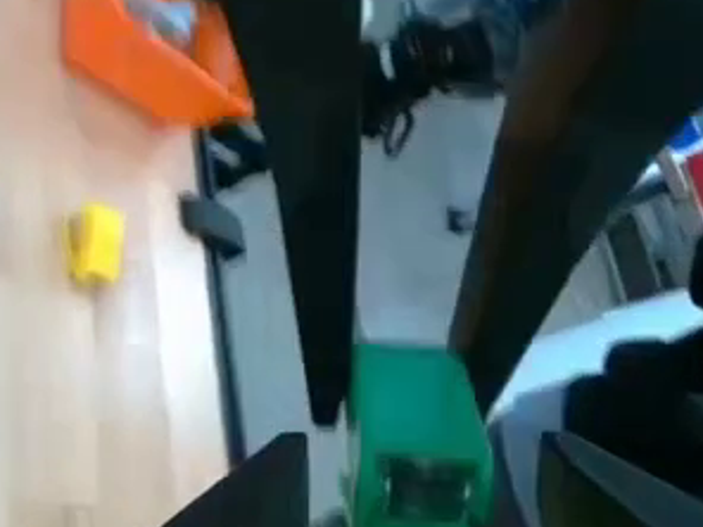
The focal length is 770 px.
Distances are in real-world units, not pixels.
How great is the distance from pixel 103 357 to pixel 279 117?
297mm

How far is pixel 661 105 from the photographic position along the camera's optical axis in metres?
0.103

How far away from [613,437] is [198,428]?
49.6 centimetres

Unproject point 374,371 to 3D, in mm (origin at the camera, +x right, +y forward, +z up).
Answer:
(3, 112, -16)

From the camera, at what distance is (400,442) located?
9.7 cm

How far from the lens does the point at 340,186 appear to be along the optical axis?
110 millimetres

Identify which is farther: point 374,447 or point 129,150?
point 129,150

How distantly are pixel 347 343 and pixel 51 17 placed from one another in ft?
1.284

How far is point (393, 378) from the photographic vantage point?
0.111 m

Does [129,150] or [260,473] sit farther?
[129,150]

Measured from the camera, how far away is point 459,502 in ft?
0.319

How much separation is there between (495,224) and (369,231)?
109.02 inches

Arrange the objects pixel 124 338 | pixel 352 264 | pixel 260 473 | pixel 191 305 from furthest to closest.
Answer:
pixel 191 305, pixel 124 338, pixel 352 264, pixel 260 473

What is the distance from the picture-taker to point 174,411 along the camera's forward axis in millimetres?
402

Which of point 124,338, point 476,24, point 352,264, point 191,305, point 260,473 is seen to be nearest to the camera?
point 260,473

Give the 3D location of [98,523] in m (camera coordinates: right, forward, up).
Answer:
(-0.112, 0.332, -0.115)

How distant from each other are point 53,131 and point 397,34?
0.417 metres

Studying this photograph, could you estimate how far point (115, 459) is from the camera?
1.161 feet

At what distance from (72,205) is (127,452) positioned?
0.129 meters

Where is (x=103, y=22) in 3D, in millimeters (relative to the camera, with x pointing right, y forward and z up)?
(-133, 422, 129)

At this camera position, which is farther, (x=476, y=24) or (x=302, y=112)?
(x=476, y=24)

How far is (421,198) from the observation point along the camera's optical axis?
348.1 cm

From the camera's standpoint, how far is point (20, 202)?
0.366 meters
